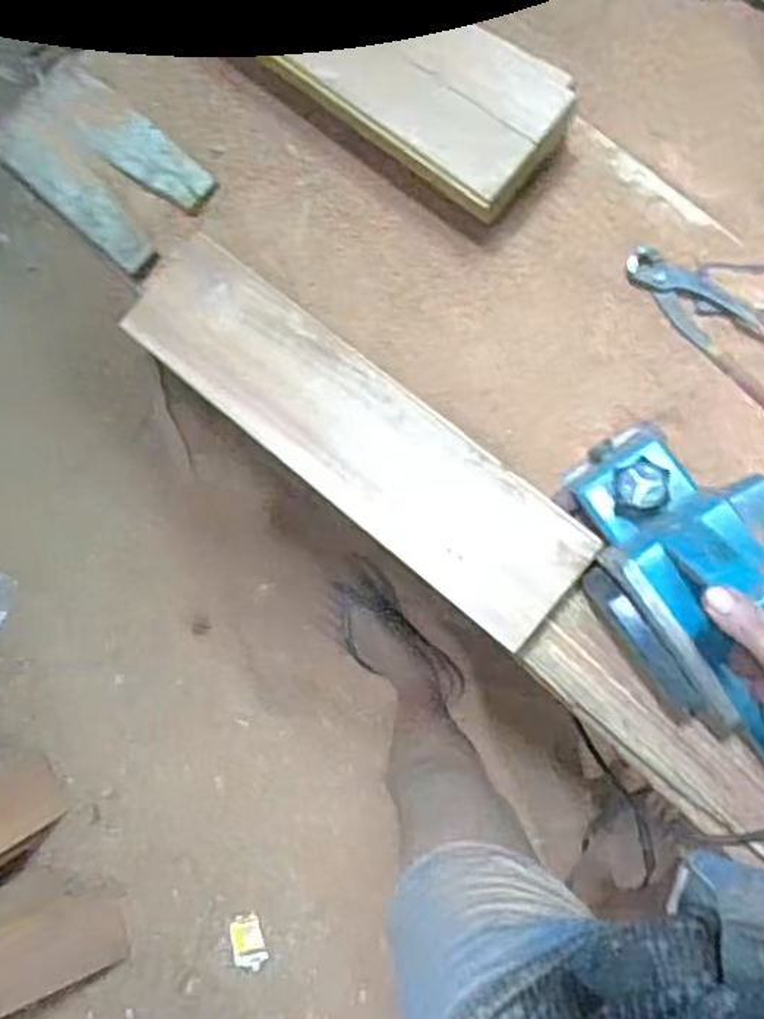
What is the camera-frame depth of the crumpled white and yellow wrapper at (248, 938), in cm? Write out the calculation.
Opposite edges: (242, 913), (253, 971)
Real span parallel to the image plane: about 8.9 cm
Span in pixels = sqrt((253 - 242)^2 + (971 - 913)^2) = 59 px
Focal length: about 840 px
Distance = focal length * real span / span in pixels = 840 * 8.9 / 59 = 126.7 cm
